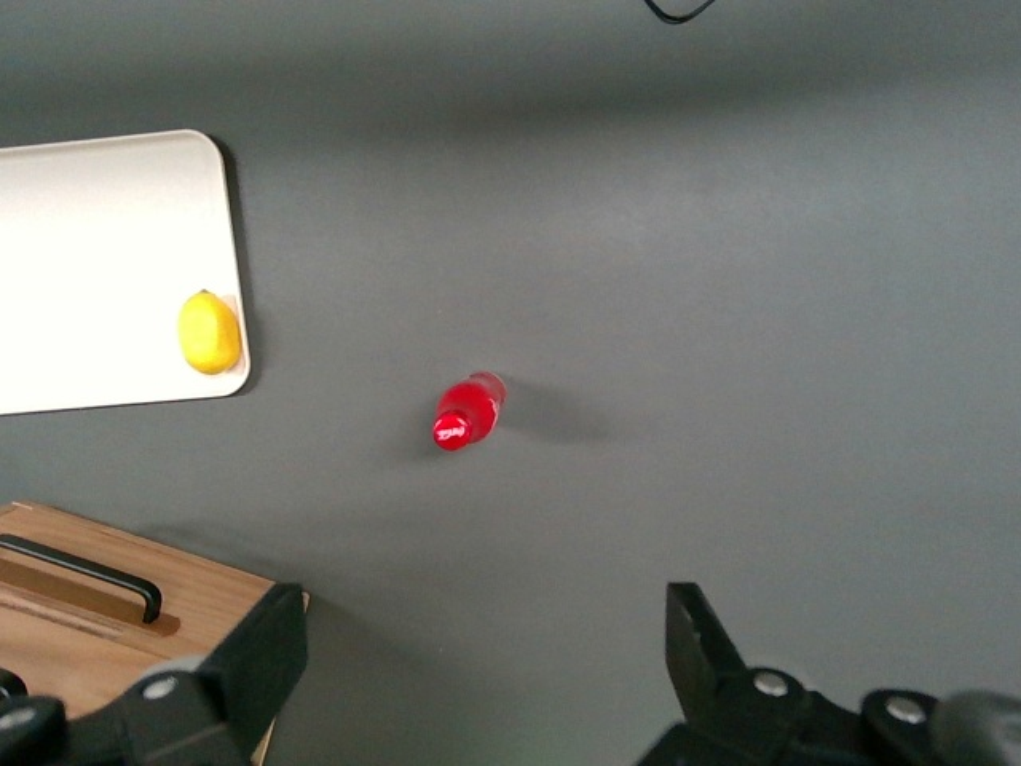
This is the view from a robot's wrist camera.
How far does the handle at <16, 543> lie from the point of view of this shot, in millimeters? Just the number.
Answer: 548
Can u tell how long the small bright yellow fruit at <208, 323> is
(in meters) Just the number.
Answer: 0.079
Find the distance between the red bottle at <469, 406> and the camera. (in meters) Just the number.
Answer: 0.486
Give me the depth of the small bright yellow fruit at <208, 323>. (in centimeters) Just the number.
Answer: 59.4
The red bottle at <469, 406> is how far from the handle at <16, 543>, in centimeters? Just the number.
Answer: 43.6
